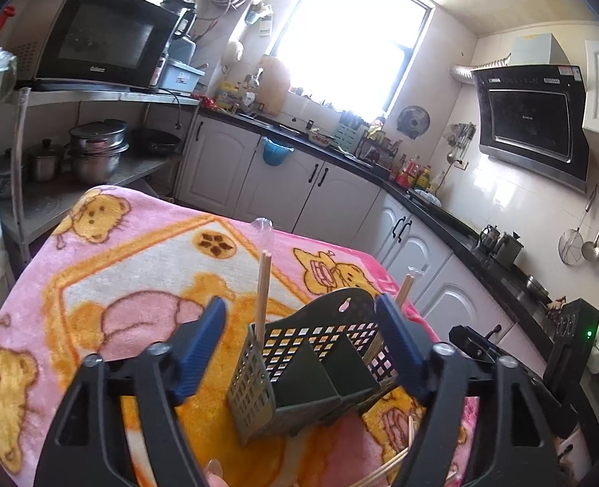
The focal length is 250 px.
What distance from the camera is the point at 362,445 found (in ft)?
0.725

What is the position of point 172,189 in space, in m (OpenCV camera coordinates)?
(-0.812, -0.345, 1.408)

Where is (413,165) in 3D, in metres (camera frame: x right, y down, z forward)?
(0.836, -0.567, 1.621)

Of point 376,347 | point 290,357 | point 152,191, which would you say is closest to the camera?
point 290,357

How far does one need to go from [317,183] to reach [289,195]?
0.624 feet

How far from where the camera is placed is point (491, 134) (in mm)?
1124

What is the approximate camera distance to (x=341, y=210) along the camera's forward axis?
5.174 ft

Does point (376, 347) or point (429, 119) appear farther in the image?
point (429, 119)

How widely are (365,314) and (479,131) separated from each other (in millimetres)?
1962

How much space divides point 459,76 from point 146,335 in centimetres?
255.0

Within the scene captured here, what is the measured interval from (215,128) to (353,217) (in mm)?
1035

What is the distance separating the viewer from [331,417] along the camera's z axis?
22.1cm

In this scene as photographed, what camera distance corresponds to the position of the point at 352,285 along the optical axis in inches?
21.79

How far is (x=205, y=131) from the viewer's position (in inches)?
51.63

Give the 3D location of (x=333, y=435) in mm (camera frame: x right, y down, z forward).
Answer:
(41, 227, 226)

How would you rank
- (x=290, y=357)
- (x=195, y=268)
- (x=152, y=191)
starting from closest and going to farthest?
(x=290, y=357) → (x=195, y=268) → (x=152, y=191)

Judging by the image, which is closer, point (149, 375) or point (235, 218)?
point (149, 375)

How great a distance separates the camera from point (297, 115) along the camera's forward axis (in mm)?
1793

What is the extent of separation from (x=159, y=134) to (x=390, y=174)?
164.7 cm

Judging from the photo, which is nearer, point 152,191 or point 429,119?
point 152,191

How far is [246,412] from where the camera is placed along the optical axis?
0.582 feet

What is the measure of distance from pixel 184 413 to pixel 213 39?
1.934 meters

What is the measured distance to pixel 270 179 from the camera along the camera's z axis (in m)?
1.464
